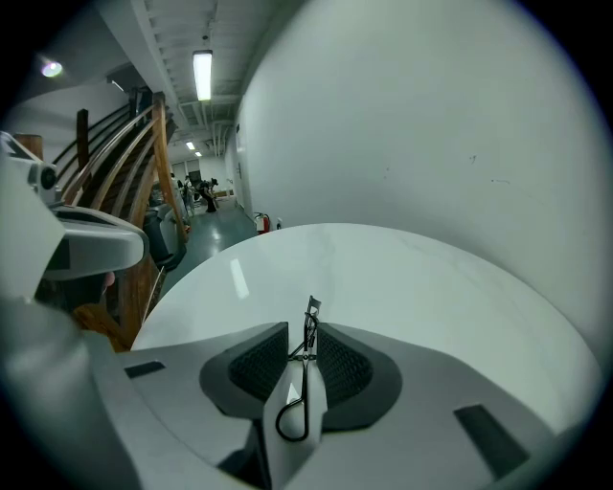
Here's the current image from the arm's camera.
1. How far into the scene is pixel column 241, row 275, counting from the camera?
approx. 19.1 cm
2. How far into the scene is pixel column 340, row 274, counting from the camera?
approx. 19.2 cm
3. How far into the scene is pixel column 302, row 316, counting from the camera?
approx. 13.8 cm
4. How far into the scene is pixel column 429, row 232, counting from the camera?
approx. 32.8 cm
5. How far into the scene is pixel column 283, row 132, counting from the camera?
approx. 84.9 cm
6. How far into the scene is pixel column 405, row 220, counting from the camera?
approx. 38.6 cm
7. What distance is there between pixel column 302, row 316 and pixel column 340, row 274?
approx. 8.2 cm
